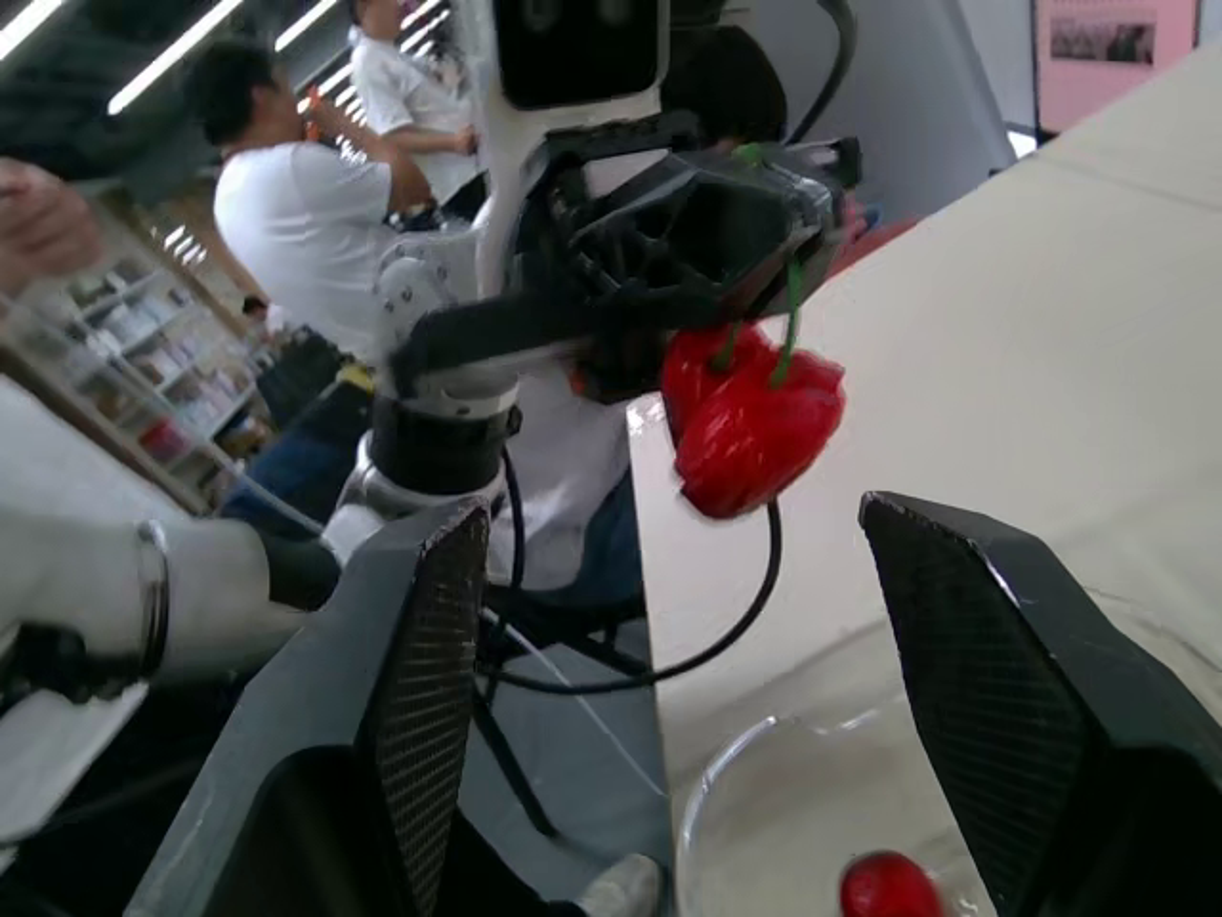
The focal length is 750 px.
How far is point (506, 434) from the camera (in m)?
0.343
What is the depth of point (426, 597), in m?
0.074
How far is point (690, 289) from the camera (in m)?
0.126
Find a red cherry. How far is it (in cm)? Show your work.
Pixel: (881, 883)
Endpoints: (841, 884), (932, 884)
Size in the image = 932 - 841 = 91 px
Physical size ≈ 2.8 cm
Depth = focal length × physical size / size in the image = 750 × 2.8 / 91 = 23.1 cm
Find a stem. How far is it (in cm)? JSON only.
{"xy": [795, 272], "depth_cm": 12.0}
